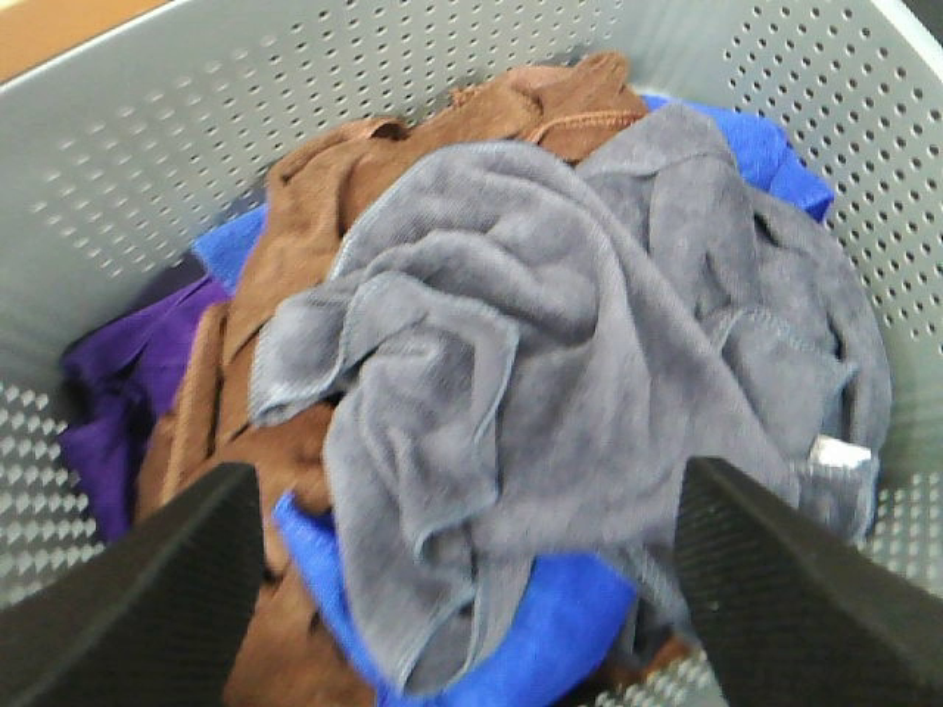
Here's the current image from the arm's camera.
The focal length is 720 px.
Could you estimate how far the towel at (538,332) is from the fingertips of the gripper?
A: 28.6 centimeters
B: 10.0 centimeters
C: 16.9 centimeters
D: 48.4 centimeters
C: 16.9 centimeters
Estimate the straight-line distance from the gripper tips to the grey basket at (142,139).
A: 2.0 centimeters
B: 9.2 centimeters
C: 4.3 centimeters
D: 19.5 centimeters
D: 19.5 centimeters
